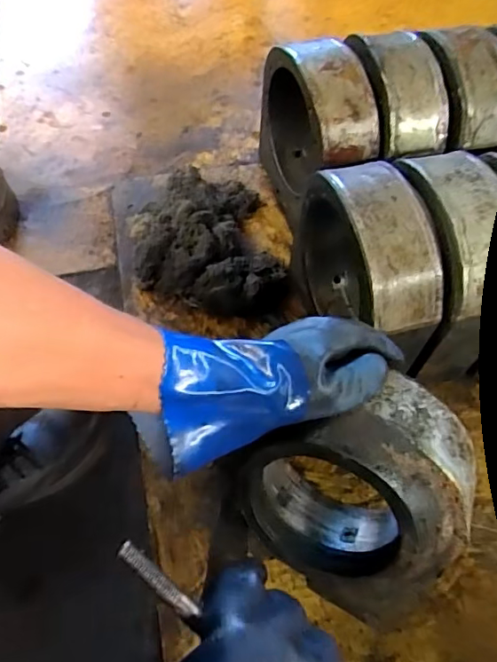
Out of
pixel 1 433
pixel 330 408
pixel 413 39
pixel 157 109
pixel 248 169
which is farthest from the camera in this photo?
pixel 157 109

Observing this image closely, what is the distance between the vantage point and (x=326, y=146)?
0.662 m

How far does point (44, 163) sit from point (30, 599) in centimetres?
69.7

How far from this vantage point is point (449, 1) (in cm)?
122.4

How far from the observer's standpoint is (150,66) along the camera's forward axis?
1.080 m

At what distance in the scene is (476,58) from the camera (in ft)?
2.217

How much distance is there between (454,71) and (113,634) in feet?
2.551

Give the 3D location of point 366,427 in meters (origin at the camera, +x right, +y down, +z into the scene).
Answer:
(0.092, 0.075, 0.408)

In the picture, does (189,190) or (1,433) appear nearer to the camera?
(1,433)

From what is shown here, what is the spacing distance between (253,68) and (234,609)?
1.036m

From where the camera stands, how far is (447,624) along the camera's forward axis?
0.569 meters

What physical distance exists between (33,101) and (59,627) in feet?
2.989

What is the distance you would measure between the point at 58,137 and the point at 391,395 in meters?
0.812

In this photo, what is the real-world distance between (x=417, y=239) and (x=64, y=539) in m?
0.515

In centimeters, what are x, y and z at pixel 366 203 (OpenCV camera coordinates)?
(12.1, -13.0, 53.6)

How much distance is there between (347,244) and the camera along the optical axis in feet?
2.160

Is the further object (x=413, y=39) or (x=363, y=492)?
(x=413, y=39)

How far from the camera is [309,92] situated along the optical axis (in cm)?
65.6

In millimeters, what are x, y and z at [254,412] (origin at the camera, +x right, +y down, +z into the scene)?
(4, 60, 384)

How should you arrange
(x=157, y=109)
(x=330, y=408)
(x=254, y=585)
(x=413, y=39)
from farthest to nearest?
(x=157, y=109) > (x=413, y=39) > (x=330, y=408) > (x=254, y=585)

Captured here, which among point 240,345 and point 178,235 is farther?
point 178,235

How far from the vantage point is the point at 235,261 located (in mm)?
733

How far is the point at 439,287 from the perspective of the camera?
1.765ft
